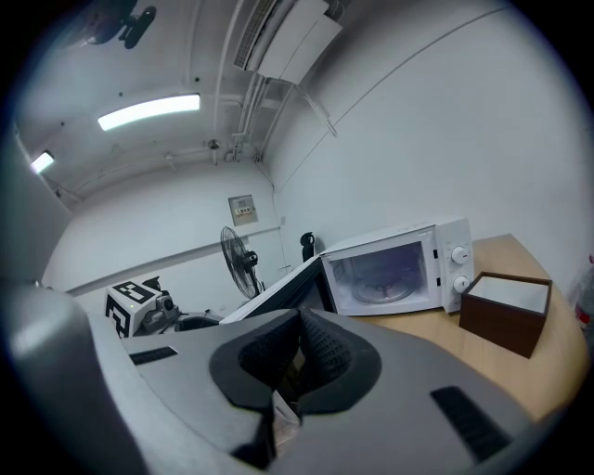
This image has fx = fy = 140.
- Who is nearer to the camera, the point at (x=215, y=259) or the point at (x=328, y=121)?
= point at (x=328, y=121)
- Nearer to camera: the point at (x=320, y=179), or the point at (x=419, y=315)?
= point at (x=419, y=315)
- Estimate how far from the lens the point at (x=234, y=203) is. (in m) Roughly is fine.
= 2.6
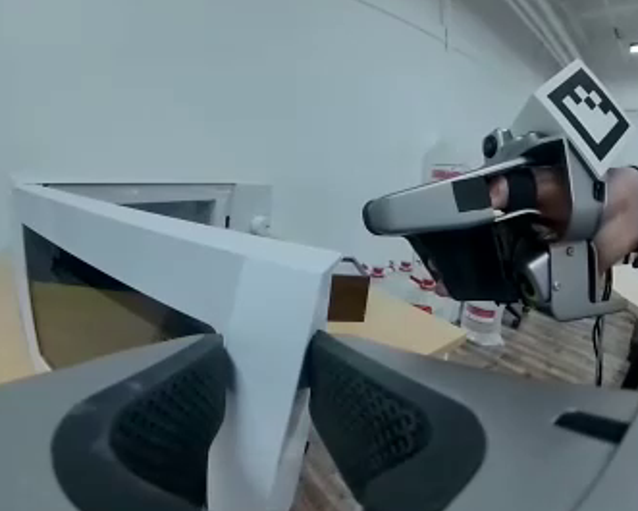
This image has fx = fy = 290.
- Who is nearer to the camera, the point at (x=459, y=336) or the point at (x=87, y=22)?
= point at (x=459, y=336)
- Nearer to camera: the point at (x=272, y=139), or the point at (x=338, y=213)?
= point at (x=272, y=139)
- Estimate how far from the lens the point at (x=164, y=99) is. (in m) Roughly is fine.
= 1.1
